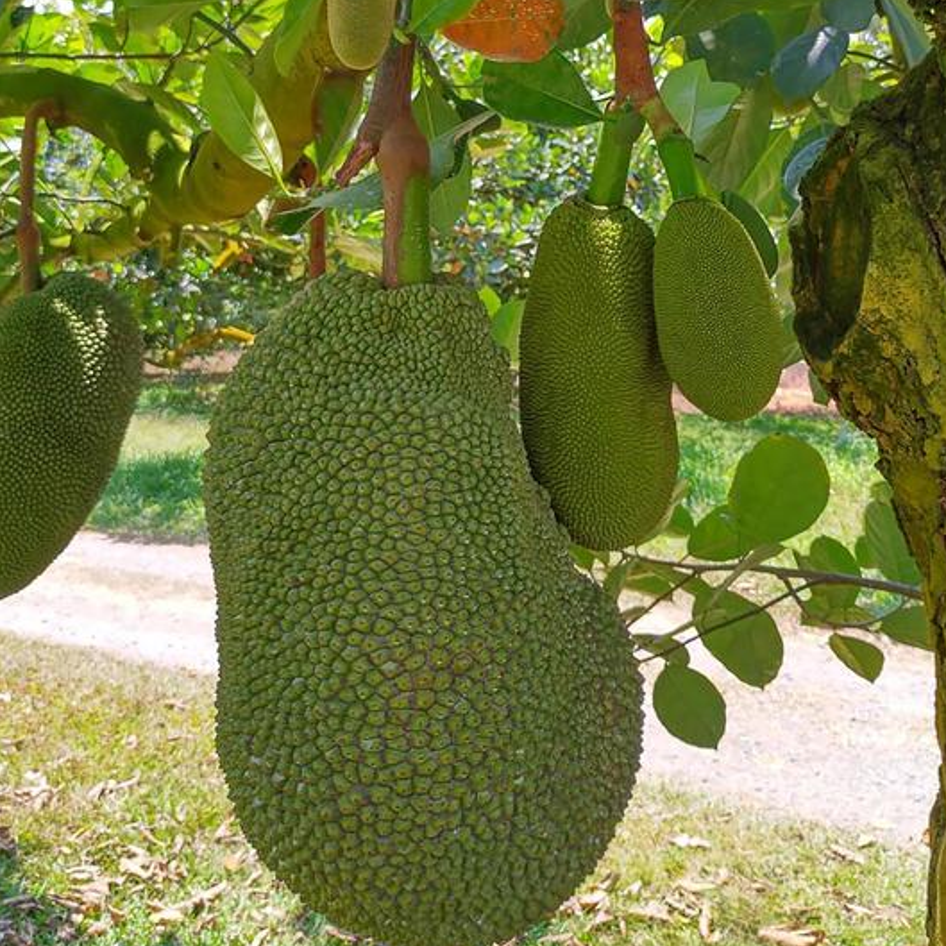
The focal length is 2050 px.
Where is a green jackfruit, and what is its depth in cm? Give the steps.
Pixel: (408, 628)
Edges: (328, 279), (473, 939)
Apparent span = √((473 − 328)² + (939 − 279)²) = 676 px
True span ≈ 49.9 cm
Distance = focal length × true span ÷ apparent span = 2050 × 49.9 ÷ 676 = 151.3 cm
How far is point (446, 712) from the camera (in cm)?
145.7
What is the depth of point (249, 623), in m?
1.546
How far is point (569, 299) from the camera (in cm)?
163.4
